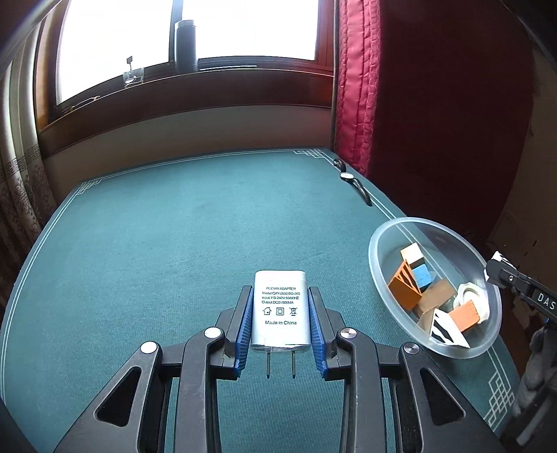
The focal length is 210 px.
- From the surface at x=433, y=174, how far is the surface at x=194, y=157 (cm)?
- Around 66cm
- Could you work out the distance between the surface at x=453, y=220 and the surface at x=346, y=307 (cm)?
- Around 74cm
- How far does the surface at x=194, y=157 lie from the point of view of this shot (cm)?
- Around 50cm
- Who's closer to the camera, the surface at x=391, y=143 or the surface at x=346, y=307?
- The surface at x=346, y=307
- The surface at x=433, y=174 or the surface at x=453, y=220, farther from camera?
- The surface at x=453, y=220
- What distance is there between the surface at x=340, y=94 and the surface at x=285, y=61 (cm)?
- Around 24cm
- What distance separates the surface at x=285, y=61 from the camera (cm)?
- Around 52cm
